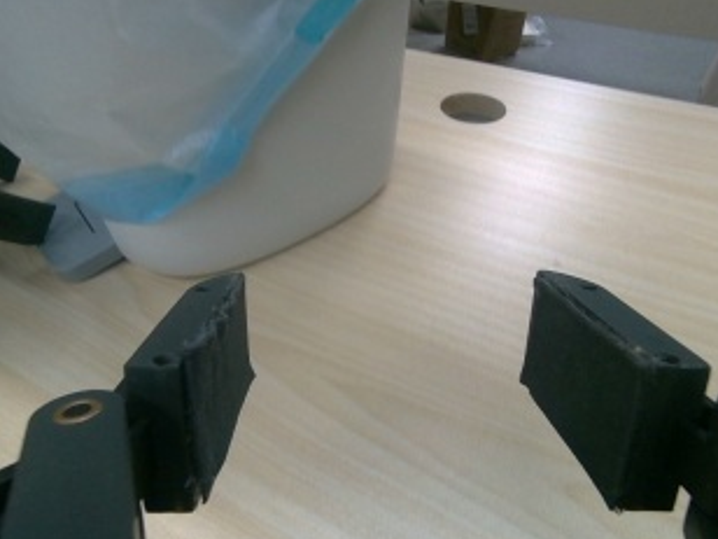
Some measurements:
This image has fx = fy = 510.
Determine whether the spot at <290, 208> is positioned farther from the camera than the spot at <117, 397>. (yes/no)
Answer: yes
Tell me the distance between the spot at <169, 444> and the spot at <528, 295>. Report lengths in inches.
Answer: 8.4 inches
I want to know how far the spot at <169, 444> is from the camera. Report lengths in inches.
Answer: 2.7 inches
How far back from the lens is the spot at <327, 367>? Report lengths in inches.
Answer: 8.8 inches
